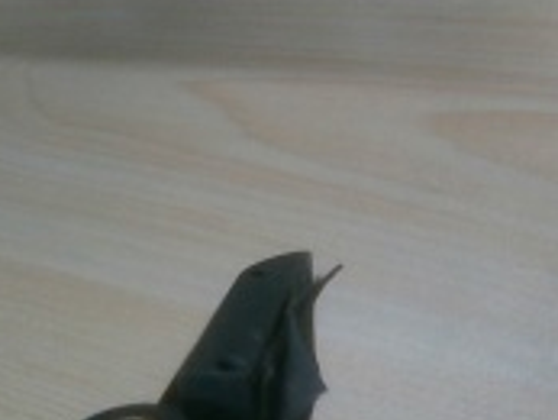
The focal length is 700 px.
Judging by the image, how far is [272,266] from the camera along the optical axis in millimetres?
98

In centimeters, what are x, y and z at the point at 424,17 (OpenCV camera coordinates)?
(4.2, -5.5, 20.2)

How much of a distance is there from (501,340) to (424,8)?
10.6 centimetres

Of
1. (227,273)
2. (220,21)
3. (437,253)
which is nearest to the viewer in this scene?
(437,253)

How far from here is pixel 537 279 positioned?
0.147 metres

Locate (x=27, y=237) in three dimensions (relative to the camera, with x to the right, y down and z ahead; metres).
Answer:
(-0.073, 0.009, 0.221)

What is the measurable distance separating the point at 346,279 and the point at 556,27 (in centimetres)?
8.8

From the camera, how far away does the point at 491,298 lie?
149 millimetres

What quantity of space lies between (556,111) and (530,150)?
0.013 metres

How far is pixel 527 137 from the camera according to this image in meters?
0.167

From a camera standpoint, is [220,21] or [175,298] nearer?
[175,298]

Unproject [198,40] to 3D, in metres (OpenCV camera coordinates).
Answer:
(-0.025, -0.054, 0.238)

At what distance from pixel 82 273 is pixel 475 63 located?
0.122m

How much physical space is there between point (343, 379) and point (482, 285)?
1.47 inches

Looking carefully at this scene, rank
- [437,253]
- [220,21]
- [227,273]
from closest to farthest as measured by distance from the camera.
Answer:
[437,253] < [227,273] < [220,21]

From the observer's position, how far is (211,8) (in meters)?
0.245

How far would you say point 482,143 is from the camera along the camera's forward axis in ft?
0.562

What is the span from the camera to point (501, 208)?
0.524 ft

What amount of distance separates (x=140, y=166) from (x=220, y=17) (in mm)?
59

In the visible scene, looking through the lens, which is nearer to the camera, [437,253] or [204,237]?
[437,253]

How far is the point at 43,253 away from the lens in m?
0.215

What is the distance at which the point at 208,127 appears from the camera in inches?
8.46
